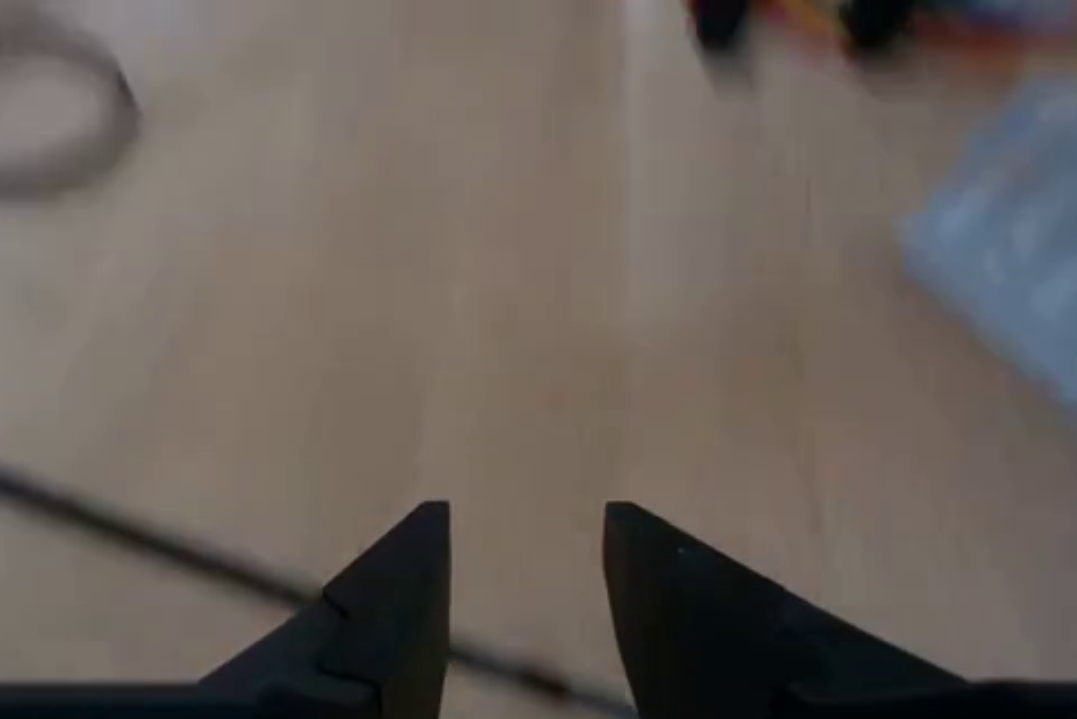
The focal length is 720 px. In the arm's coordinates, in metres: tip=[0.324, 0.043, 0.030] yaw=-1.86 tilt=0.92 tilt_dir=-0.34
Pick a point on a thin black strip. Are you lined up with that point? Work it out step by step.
Thin black strip: at (23, 501)
Going straight down, the gripper lands at: (513, 596)
Offset right in the image ≈ -0.094 m
Offset up in the image ≈ 0.016 m
Image right, in the arm's axes = (cos(yaw), sin(yaw)) = (cos(-1.86), sin(-1.86)) = (-0.285, -0.958)
Image up, in the arm's axes = (-sin(yaw), cos(yaw)) = (0.958, -0.285)
Move = offset right × image right + offset up × image up = -0.094 × (-0.285, -0.958) + 0.016 × (0.958, -0.285) = (0.042, 0.085) m
New position = tip + move = (0.324, 0.043) + (0.042, 0.085) = (0.366, 0.128) m
Length of the move = √(0.042² + 0.085²) = 0.095 m
Lined up (within 0.02 m)? 0.095 ≥ 0.02, so no
